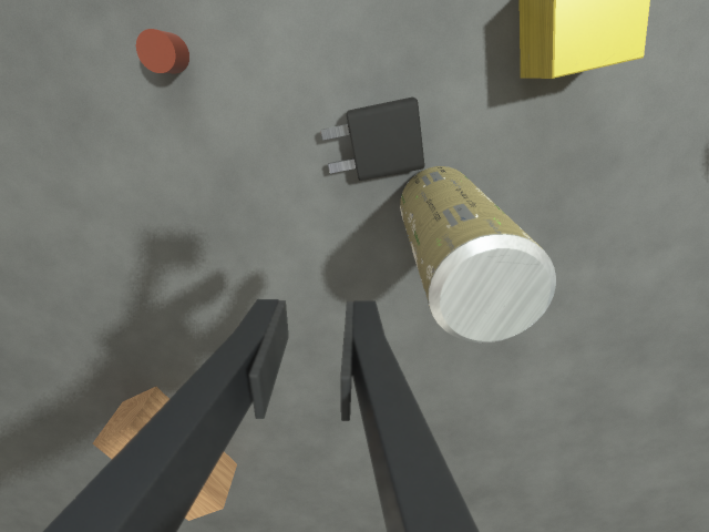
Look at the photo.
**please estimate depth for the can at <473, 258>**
14.8cm

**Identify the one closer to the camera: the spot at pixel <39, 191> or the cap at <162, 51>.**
The cap at <162, 51>

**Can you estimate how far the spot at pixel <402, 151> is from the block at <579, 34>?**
10.6cm

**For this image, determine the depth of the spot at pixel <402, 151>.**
24.0cm

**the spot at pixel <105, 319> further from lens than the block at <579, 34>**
Yes

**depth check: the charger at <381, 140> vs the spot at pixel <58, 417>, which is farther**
The spot at pixel <58, 417>

